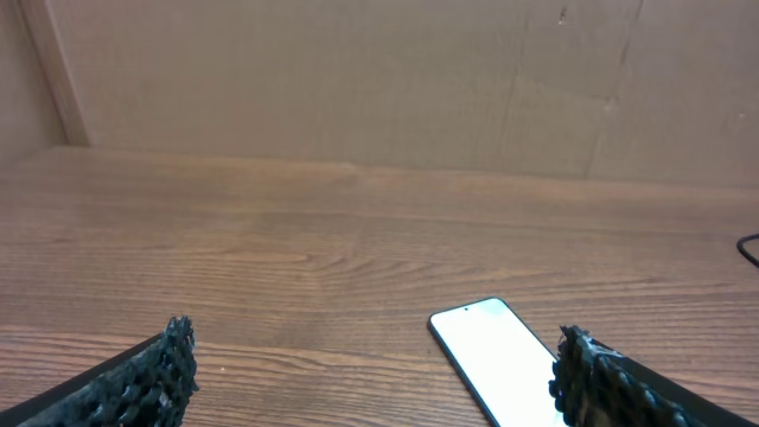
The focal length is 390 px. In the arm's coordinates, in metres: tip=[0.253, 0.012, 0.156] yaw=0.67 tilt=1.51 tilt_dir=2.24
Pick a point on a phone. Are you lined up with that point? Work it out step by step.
Phone: at (492, 355)
Where the gripper would land if it went straight down: below the image
Error right in the image: about 0.096 m
Error up in the image: about 0.136 m
Image right, in the arm's axes = (cos(yaw), sin(yaw)) = (cos(0.67), sin(0.67)) = (0.784, 0.621)
Image up, in the arm's axes = (-sin(yaw), cos(yaw)) = (-0.621, 0.784)
Move = error right * image right + error up * image up = 0.096 * (0.784, 0.621) + 0.136 * (-0.621, 0.784) = (-0.009, 0.166) m
Target = tip + move = (0.253, 0.012) + (-0.009, 0.166) = (0.244, 0.178) m
Length of the move = sqrt((-0.009)^2 + 0.166^2) = 0.166 m
Lined up (within 0.02 m)? 0.166 >= 0.02, so no
